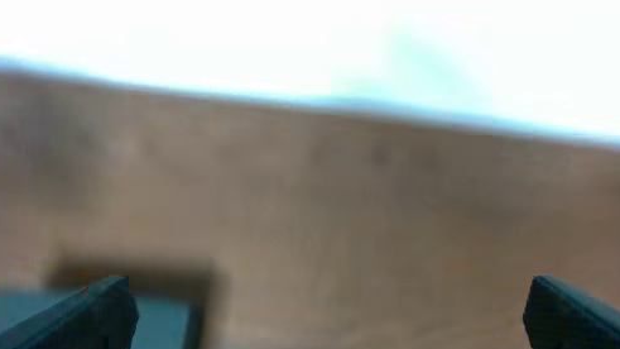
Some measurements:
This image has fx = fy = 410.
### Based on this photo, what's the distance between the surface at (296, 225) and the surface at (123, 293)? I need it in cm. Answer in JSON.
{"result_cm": 48.4}

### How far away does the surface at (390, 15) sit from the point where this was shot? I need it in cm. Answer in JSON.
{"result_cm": 44.2}

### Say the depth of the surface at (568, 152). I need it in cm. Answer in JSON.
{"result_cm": 64.8}

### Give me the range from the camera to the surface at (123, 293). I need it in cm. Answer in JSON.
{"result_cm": 9.2}

